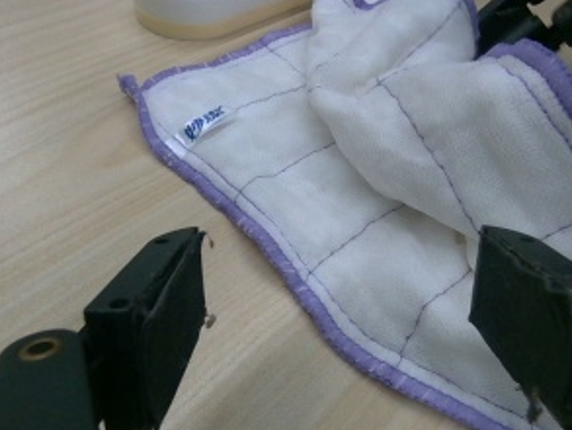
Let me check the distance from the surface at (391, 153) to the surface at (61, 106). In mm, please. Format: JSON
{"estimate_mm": 154}
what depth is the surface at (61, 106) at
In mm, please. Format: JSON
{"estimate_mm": 205}
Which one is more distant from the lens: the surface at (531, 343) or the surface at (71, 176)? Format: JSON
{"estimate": "surface at (71, 176)"}
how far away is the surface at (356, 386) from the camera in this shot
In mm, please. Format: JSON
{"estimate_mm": 136}
